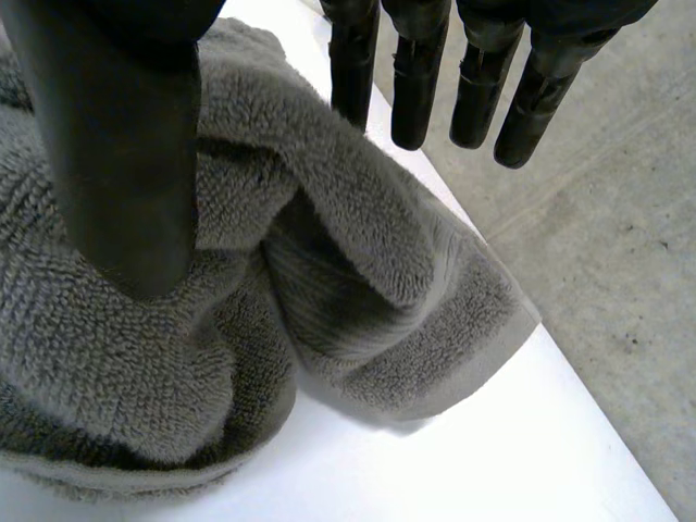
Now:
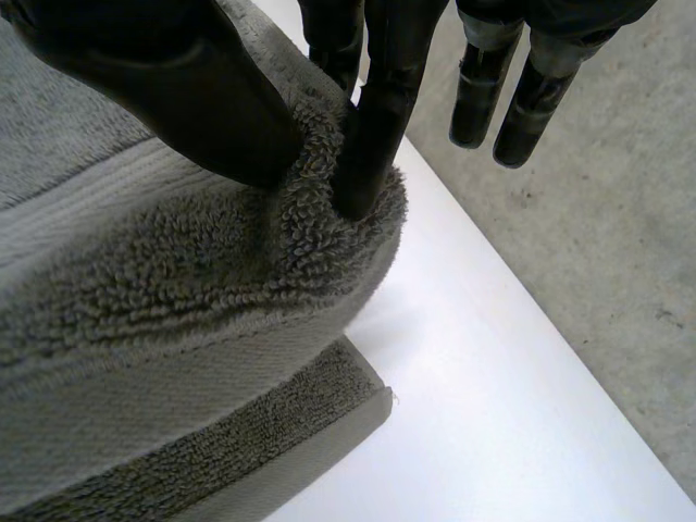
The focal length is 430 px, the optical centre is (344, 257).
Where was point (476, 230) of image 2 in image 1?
[570, 368]
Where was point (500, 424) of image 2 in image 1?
out of view
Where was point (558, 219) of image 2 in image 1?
[670, 374]
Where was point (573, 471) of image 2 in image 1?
out of view
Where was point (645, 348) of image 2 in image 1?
out of view
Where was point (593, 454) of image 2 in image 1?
out of view
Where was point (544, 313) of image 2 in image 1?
[648, 478]
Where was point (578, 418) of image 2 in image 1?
out of view
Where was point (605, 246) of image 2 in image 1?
out of view
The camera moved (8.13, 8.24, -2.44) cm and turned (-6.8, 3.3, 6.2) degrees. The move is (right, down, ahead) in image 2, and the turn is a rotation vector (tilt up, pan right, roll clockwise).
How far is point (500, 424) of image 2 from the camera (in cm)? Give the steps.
In image 1: out of view, so can't triangulate
Estimated depth ~ 40.3 cm
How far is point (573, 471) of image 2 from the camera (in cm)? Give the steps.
In image 1: out of view, so can't triangulate
Estimated depth ~ 41.7 cm
